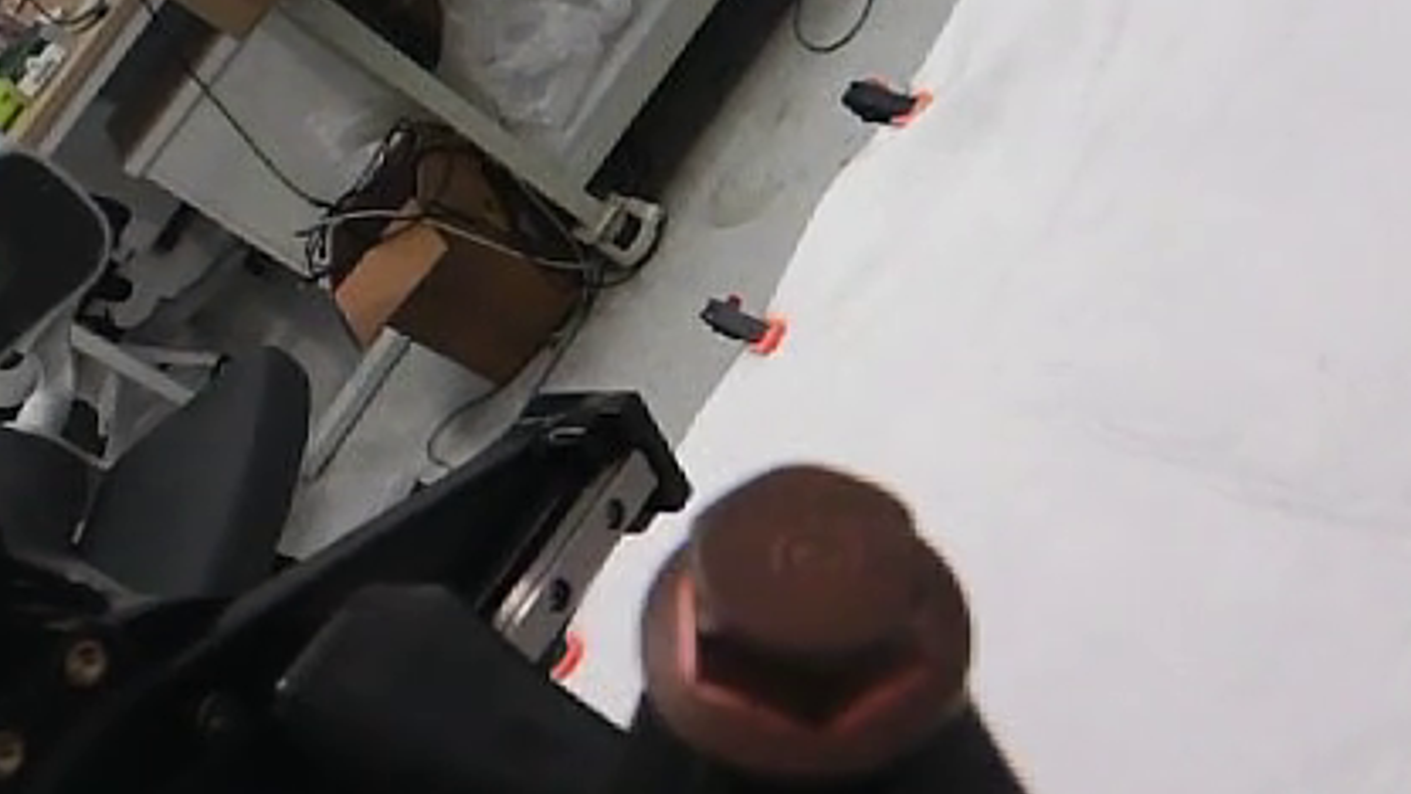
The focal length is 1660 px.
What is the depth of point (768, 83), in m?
2.77
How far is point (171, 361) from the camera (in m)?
3.51
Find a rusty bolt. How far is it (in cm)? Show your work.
Location: (805, 629)
Edges: (646, 624), (968, 624)
Size in the image = 968 - 646 = 322 px
Actual size ~ 2.0 cm
Distance from the camera = focal length * actual size / size in the image = 1660 * 2.0 / 322 = 10.3 cm
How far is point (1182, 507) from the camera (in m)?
0.53
